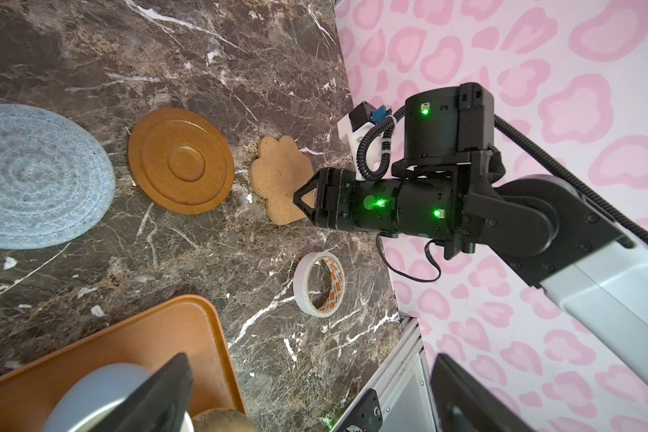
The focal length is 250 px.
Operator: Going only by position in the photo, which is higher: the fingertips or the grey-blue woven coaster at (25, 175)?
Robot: the grey-blue woven coaster at (25, 175)
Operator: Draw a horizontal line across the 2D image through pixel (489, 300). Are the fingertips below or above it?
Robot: below
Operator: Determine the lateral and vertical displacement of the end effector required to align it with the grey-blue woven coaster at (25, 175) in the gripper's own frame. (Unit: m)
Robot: 0.221 m to the left / 0.031 m up
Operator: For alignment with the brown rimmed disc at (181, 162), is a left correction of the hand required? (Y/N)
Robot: Y
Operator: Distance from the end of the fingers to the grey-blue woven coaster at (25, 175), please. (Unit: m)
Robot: 0.260 m
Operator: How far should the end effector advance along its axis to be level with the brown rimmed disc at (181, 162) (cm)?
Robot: 21.6 cm
